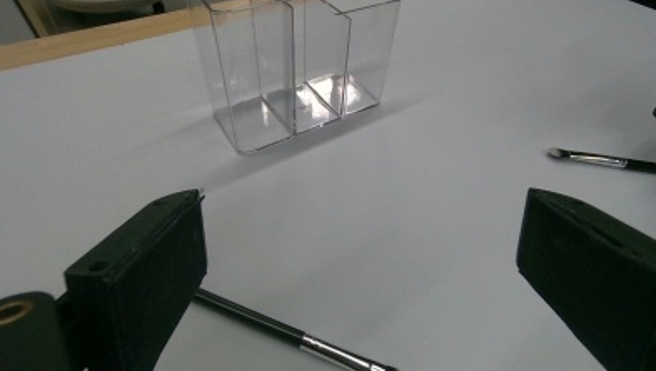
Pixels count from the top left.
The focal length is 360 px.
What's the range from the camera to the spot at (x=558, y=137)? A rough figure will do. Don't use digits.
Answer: Twenty-nine centimetres.
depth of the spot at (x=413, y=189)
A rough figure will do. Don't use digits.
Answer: Twenty-four centimetres.
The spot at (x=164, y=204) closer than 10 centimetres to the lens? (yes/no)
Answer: Yes.
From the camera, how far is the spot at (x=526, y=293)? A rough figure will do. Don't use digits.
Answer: Twenty centimetres.
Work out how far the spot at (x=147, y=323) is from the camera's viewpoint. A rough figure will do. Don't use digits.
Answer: Seven centimetres.
